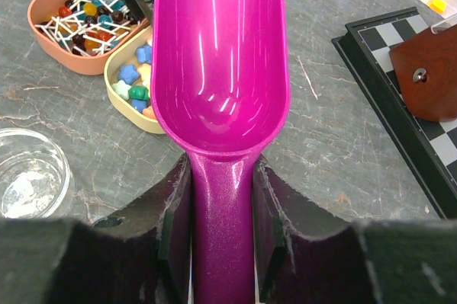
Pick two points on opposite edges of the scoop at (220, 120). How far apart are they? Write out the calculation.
Physical span ≈ 4.9 cm
Edges: (159, 120), (284, 120)
Span in pixels = 284 − 159 = 125 px
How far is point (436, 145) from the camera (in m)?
0.423
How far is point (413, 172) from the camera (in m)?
0.440
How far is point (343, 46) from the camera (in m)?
0.486
